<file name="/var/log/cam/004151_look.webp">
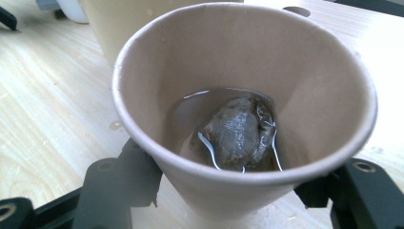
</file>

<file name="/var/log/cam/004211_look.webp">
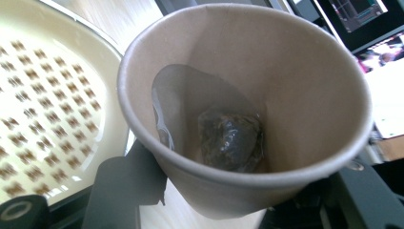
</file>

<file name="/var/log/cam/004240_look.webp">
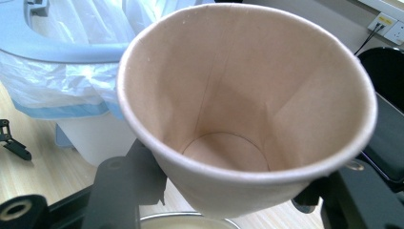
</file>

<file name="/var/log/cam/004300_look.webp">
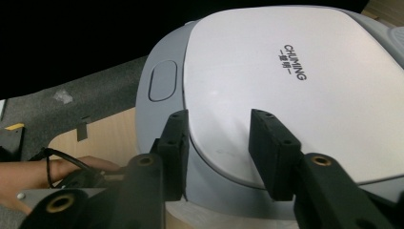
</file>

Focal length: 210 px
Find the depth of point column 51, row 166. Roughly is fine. 27 cm
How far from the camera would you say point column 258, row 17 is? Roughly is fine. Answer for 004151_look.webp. 9 cm
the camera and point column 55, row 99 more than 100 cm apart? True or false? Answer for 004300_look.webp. True
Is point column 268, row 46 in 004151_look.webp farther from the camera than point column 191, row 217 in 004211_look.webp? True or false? False
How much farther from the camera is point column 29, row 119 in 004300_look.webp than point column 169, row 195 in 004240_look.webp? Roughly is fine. 98 cm
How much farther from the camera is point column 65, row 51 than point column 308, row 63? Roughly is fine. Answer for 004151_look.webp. 21 cm
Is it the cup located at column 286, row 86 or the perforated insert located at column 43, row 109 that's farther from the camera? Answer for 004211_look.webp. The perforated insert
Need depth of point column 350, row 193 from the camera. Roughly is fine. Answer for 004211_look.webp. 6 cm
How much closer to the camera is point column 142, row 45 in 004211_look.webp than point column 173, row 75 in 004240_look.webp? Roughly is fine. 2 cm
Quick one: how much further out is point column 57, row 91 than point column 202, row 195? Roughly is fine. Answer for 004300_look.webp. 134 cm
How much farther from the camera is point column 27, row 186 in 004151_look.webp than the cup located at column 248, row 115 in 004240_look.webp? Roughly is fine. 3 cm
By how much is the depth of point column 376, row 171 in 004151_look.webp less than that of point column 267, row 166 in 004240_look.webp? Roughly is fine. 7 cm
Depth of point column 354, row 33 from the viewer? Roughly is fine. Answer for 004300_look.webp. 17 cm
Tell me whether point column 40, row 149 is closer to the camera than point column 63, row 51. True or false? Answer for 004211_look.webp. True
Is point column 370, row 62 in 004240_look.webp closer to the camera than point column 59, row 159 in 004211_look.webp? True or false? False
